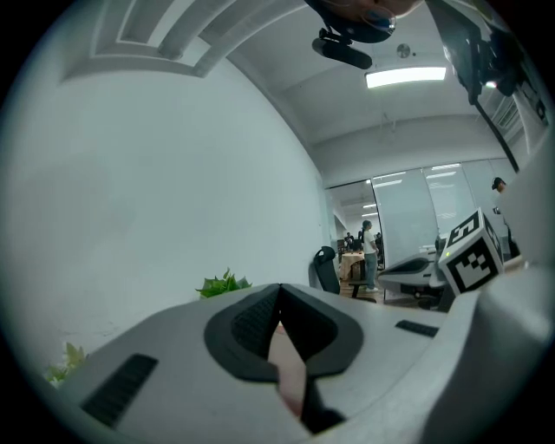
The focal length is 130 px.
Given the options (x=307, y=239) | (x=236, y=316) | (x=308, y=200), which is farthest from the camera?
(x=308, y=200)

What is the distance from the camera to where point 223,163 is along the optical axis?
532 mm

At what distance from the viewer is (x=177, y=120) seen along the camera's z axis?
0.346 metres

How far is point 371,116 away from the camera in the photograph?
1734 millimetres

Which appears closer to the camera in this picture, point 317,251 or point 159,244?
point 159,244

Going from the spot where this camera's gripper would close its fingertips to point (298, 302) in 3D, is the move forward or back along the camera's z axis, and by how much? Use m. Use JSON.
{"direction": "back", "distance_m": 0.027}

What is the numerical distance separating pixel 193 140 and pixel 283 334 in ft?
2.790

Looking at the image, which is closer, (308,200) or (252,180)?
(252,180)

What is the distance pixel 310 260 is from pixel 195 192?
1181 mm

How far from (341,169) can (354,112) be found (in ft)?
3.676

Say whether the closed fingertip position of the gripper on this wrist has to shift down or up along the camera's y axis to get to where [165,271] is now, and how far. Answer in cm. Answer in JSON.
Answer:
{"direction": "down", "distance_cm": 9.5}

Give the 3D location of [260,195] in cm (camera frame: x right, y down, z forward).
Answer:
(-9.7, -14.4, 73.1)

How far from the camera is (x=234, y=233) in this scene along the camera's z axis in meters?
0.544

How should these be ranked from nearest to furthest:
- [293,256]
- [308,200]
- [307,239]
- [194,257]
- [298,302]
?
1. [298,302]
2. [194,257]
3. [293,256]
4. [307,239]
5. [308,200]

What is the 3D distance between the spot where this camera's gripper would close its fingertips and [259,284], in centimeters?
58.7

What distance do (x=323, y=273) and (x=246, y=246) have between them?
94.6cm

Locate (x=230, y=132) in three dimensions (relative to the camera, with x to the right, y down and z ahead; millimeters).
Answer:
(-243, -456, 577)

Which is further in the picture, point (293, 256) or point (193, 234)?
point (293, 256)

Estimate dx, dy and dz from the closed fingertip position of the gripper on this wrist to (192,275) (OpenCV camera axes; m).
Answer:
(-0.284, 0.125, 0.256)

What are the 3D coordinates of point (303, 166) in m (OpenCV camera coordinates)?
(0.308, -0.665, 1.503)

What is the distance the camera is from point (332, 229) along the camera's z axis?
208.9 cm

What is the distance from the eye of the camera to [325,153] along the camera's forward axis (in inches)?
98.91

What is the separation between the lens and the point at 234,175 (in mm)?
583

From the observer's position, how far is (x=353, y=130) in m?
2.133

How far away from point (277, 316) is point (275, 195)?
809mm

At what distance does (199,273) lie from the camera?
38.7 centimetres

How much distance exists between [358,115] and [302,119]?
3.499ft
